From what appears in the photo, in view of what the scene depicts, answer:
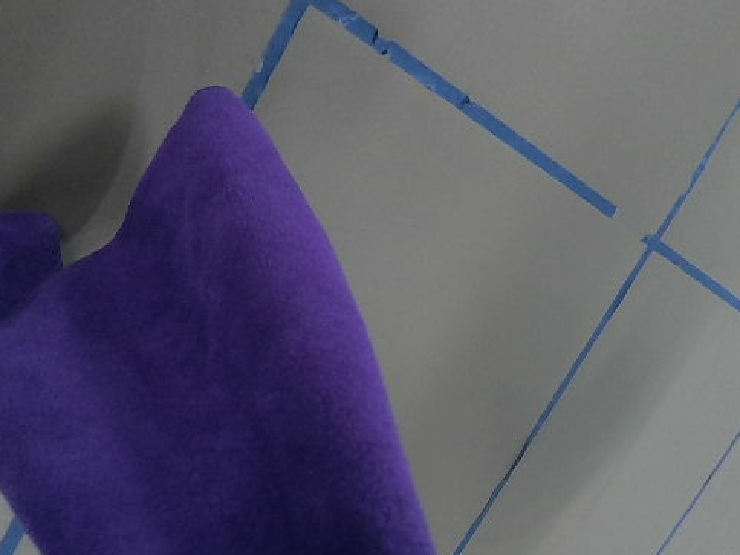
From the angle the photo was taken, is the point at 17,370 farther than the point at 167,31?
No

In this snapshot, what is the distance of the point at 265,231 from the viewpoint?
0.781 feet

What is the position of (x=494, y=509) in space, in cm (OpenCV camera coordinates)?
(11.4, 21.3, 65.9)

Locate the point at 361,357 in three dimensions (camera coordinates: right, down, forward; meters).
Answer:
(-0.003, 0.024, 0.213)

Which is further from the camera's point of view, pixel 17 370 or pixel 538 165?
pixel 538 165

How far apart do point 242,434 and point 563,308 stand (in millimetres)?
409

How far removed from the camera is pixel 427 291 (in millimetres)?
490

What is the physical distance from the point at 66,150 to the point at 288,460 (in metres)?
0.198

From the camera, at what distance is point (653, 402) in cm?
73.9

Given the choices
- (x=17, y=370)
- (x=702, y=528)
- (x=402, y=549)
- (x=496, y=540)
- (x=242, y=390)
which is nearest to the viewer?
(x=402, y=549)

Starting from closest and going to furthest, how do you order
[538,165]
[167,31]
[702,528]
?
[167,31]
[538,165]
[702,528]

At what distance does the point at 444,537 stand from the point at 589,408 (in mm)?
181

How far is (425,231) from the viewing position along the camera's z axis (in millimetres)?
465

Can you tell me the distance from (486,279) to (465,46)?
17.2 cm

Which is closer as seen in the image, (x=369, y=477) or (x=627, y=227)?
(x=369, y=477)

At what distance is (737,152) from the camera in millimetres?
624

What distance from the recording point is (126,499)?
0.234 m

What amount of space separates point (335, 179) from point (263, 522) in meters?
0.237

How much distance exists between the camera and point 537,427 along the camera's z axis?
638 mm

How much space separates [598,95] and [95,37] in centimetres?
34.0

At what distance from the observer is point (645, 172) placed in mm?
565

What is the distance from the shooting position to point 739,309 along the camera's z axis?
0.755 m

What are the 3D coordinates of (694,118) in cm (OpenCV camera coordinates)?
(25.9, -12.7, 56.9)
